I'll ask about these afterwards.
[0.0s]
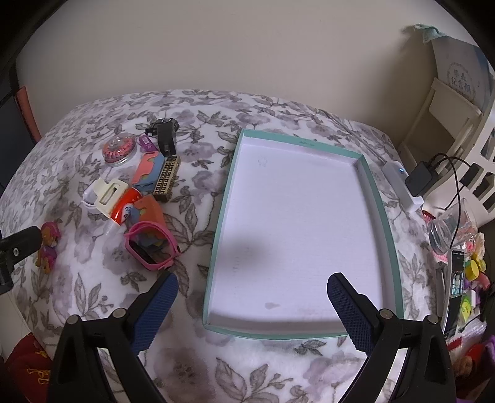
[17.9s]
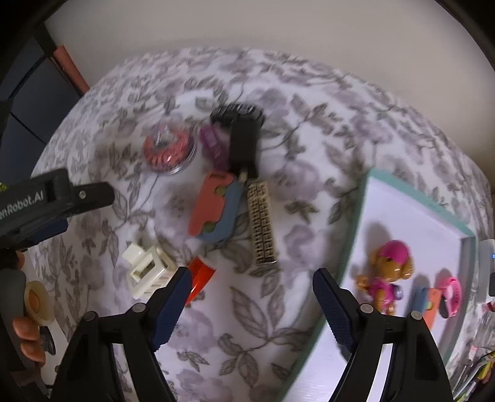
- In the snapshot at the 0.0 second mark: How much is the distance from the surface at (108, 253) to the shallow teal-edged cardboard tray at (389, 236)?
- 384 mm
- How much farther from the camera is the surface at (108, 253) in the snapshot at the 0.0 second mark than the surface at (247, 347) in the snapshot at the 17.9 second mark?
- 39 mm
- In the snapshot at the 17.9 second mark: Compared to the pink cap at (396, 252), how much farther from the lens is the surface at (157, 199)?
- 78 mm
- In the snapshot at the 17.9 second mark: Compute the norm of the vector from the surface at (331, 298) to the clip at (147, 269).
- 166 mm
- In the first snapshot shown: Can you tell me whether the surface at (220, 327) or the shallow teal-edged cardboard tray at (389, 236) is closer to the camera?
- the surface at (220, 327)
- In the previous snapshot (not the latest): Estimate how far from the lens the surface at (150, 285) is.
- 185 mm
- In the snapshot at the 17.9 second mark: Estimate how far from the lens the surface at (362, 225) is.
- 178 mm
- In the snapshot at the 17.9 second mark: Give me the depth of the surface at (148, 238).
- 198 mm
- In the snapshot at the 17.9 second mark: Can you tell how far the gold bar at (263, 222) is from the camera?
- 177 mm
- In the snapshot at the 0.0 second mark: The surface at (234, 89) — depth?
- 463 mm
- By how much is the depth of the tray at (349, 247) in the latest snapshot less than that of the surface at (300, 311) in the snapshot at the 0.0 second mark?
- 30 mm
